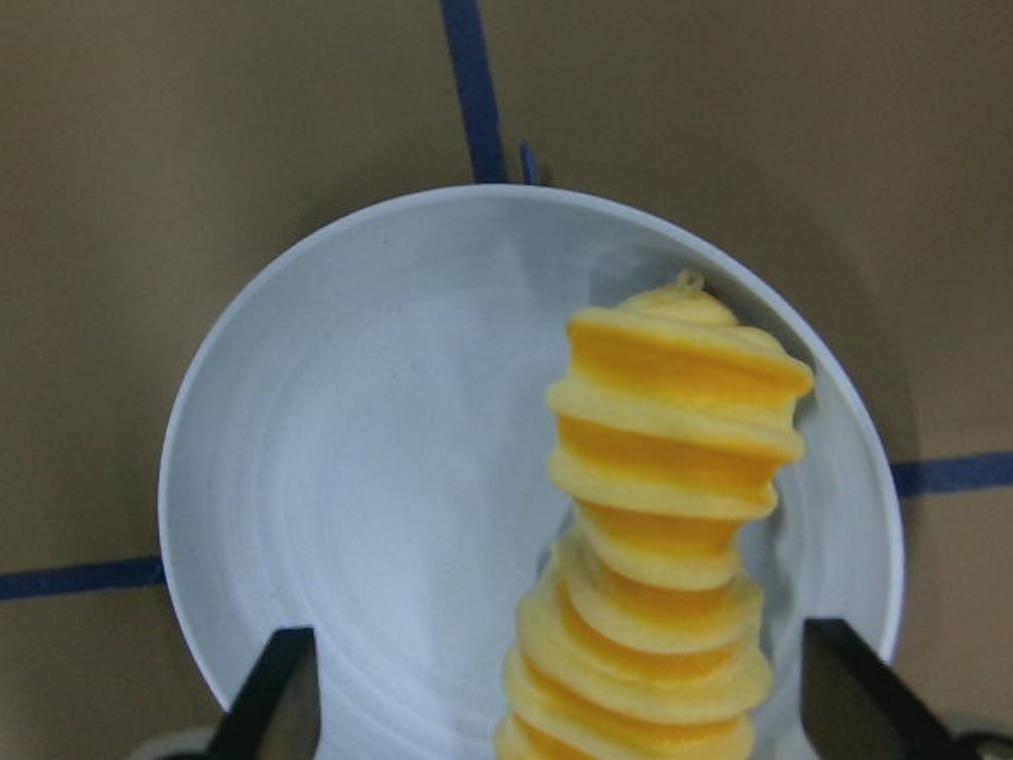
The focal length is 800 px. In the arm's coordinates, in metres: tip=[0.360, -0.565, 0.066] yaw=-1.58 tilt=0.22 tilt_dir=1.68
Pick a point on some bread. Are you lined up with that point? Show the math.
Bread: at (664, 524)
Spot straight below the gripper: (573, 577)
Gap right in the picture: about 0.021 m
Gap up in the picture: about 0.015 m
Picture right, in the arm's axes = (cos(yaw), sin(yaw)) = (cos(-1.58), sin(-1.58)) = (-0.009, -1.000)
Picture up, in the arm's axes = (-sin(yaw), cos(yaw)) = (1.000, -0.009)
Move = gap right * picture right + gap up * picture up = 0.021 * (-0.009, -1.000) + 0.015 * (1.000, -0.009) = (0.015, -0.021) m
New position = tip + move = (0.360, -0.565) + (0.015, -0.021) = (0.375, -0.586) m
Distance to move = sqrt(0.015^2 + (-0.021)^2) = 0.026 m
Lined up (within 0.02 m)? 0.026 >= 0.02, so no
